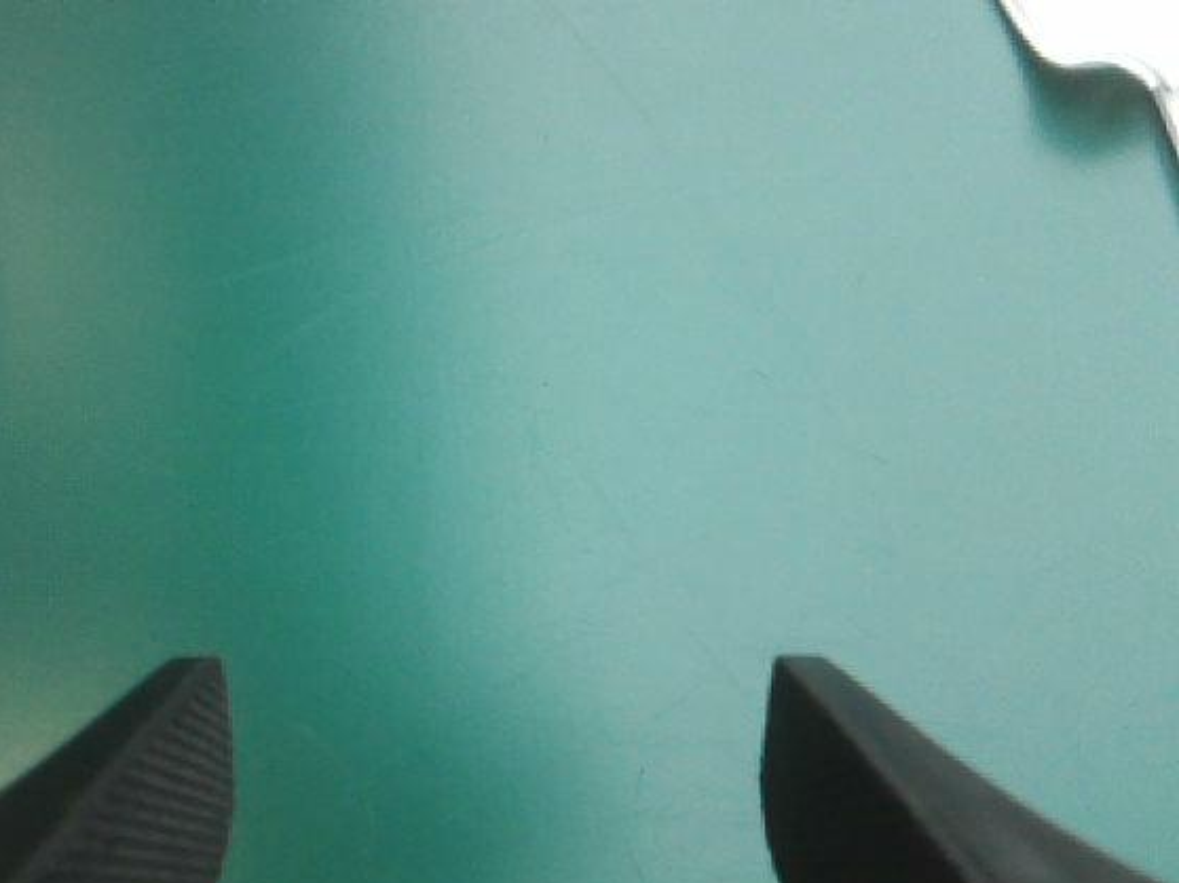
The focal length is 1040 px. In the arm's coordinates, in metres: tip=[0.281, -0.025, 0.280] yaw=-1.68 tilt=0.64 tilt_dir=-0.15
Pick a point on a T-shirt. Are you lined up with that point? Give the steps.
T-shirt: at (1095, 51)
Spot straight below the gripper: (485, 742)
Offset right in the picture ≈ 0.227 m
Offset up in the picture ≈ 0.237 m
Picture right, in the arm's axes = (cos(yaw), sin(yaw)) = (cos(-1.68), sin(-1.68)) = (-0.109, -0.994)
Picture up, in the arm's axes = (-sin(yaw), cos(yaw)) = (0.994, -0.109)
Move = offset right · picture right + offset up · picture up = 0.227 · (-0.109, -0.994) + 0.237 · (0.994, -0.109) = (0.211, -0.251) m
New position = tip + move = (0.281, -0.025) + (0.211, -0.251) = (0.492, -0.276) m
Length of the move = √(0.211² + (-0.251)²) = 0.328 m
Lined up (within 0.02 m)? 0.328 ≥ 0.02, so no
